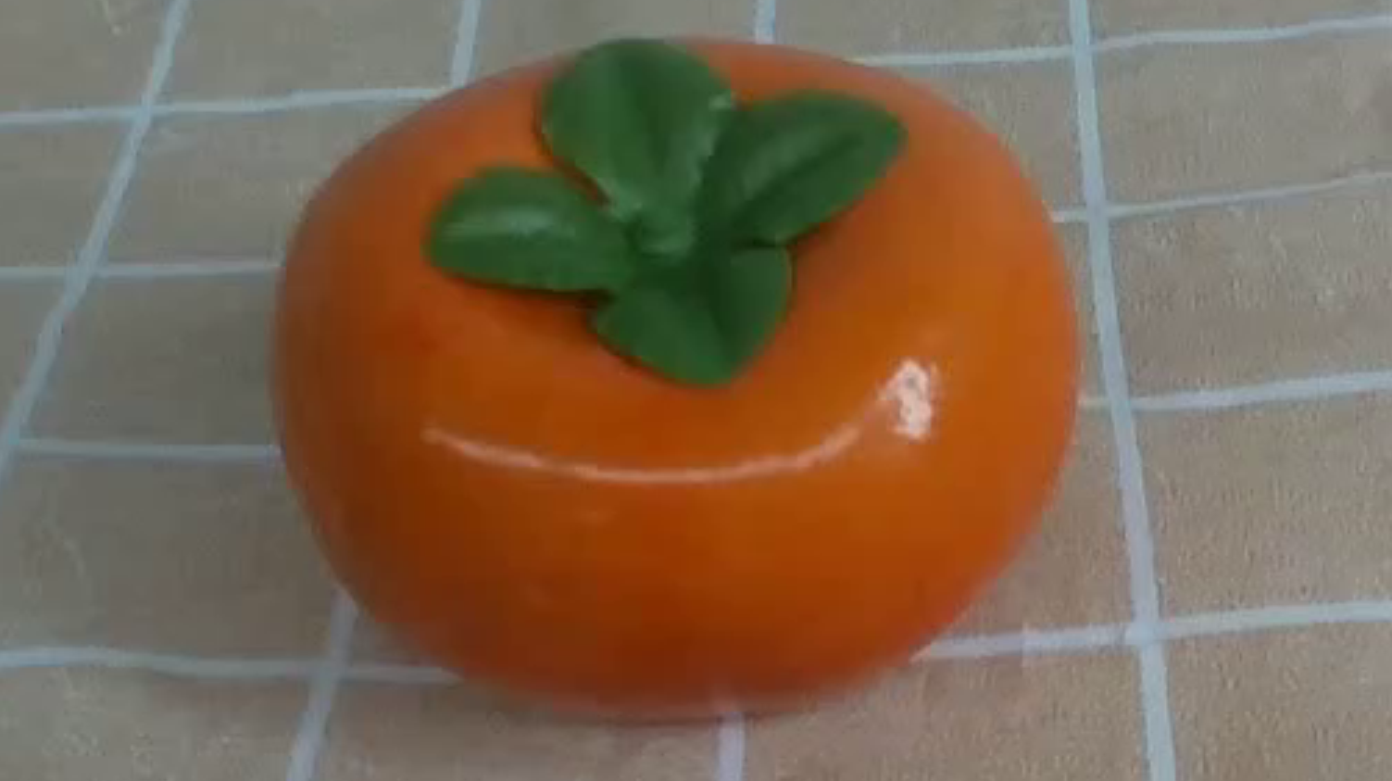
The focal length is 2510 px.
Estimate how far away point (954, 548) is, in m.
0.26
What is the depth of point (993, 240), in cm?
25.8
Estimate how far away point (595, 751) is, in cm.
27.9
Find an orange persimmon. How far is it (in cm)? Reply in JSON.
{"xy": [682, 359], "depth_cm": 24.6}
